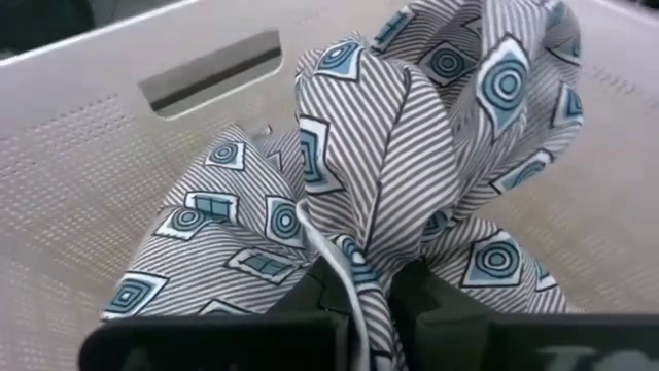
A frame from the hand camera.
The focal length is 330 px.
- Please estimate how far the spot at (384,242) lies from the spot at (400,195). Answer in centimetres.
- 1.2 cm.
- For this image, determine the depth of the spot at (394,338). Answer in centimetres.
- 6.8 cm.
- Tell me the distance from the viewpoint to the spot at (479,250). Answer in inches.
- 4.0 in.
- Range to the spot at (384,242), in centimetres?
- 8.2 cm.
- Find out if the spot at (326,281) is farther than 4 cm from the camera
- Yes.
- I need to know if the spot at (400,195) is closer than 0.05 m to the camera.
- No.
